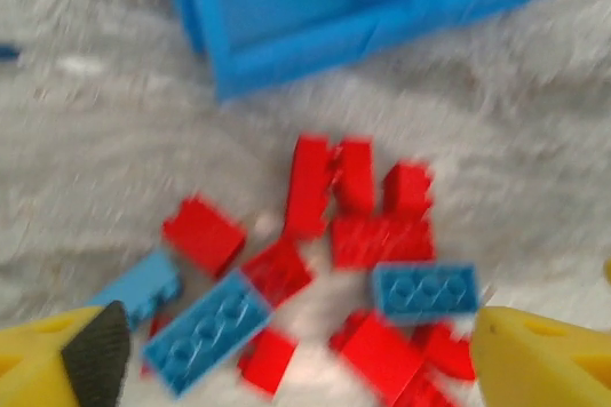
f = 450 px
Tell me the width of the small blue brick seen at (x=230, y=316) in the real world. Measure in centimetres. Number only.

3.2

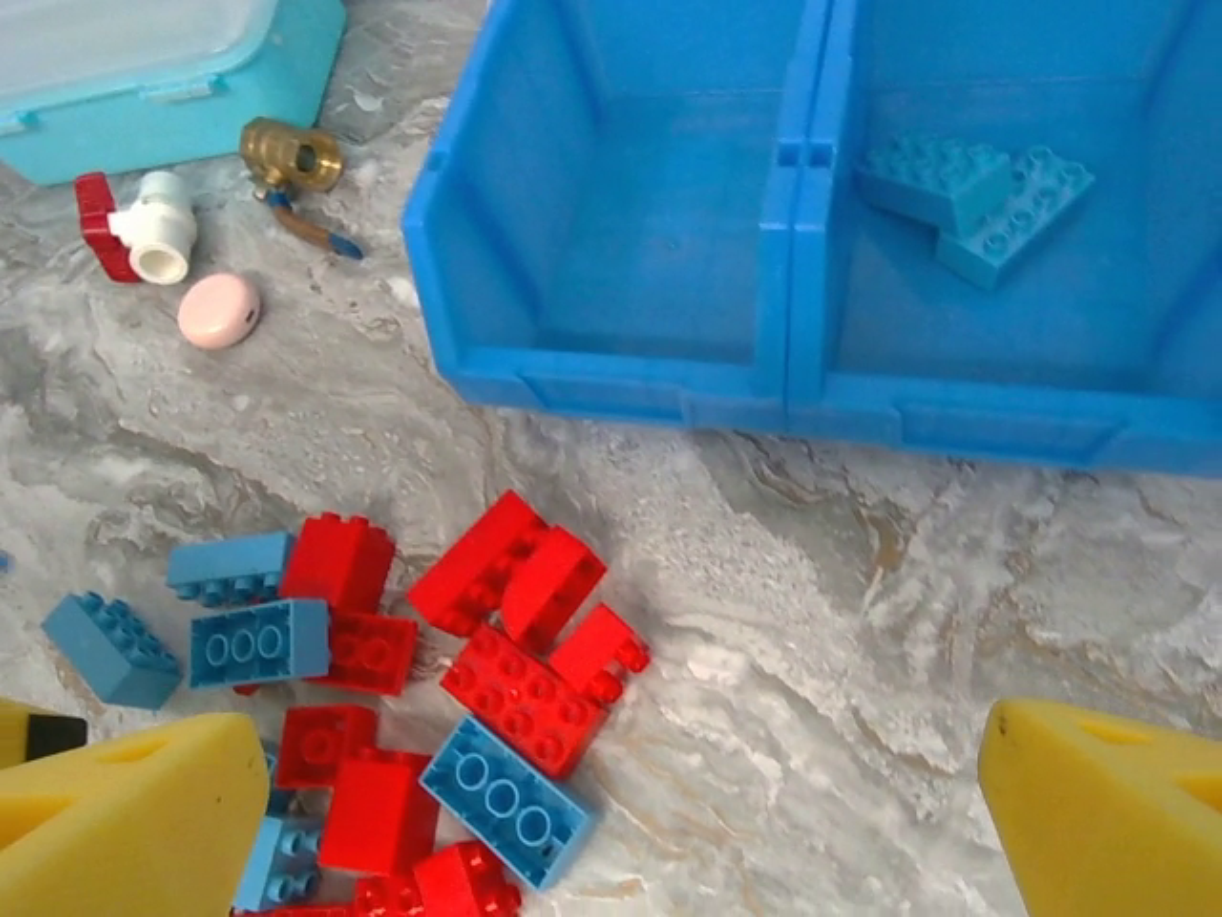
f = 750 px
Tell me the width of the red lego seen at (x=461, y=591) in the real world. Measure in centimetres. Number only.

2.8

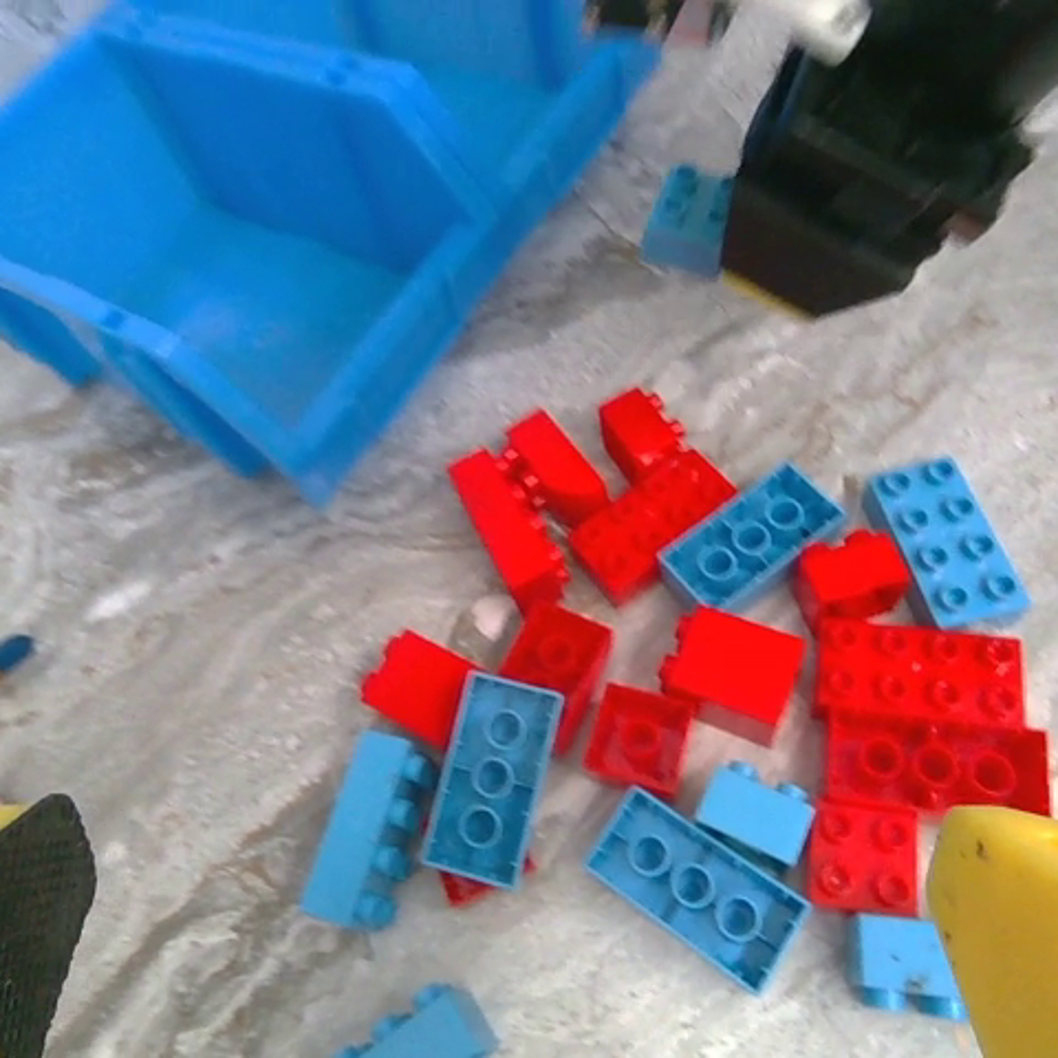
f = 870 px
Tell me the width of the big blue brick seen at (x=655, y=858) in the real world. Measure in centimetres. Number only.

3.3

